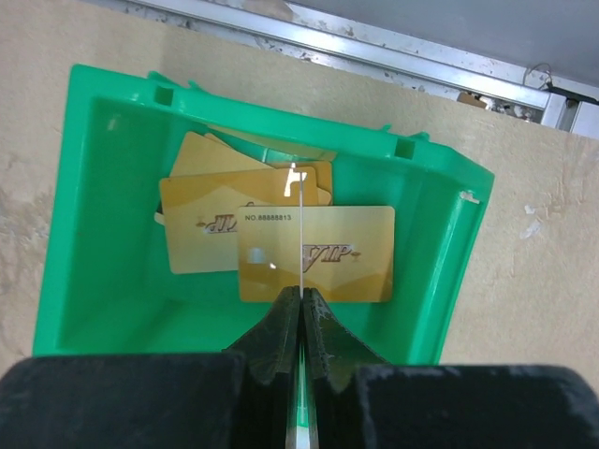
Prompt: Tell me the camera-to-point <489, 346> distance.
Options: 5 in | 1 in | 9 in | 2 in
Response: 9 in

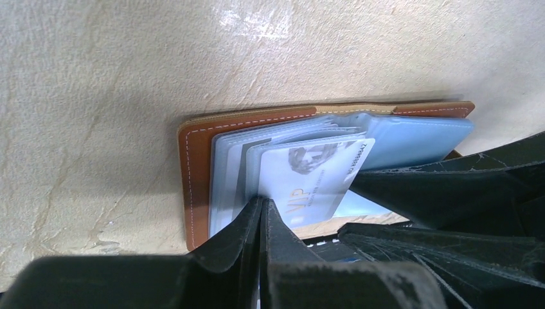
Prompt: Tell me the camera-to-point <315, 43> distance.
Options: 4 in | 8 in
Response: 4 in

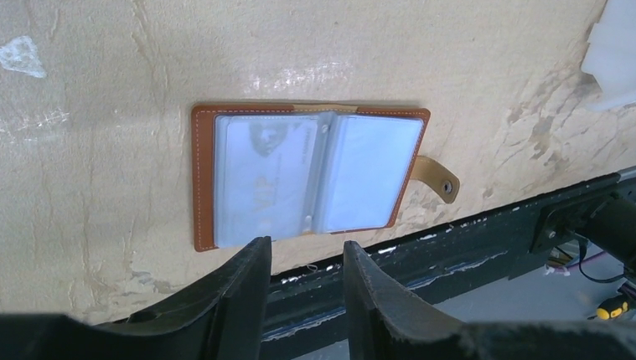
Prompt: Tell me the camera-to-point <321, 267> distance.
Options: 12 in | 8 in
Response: 12 in

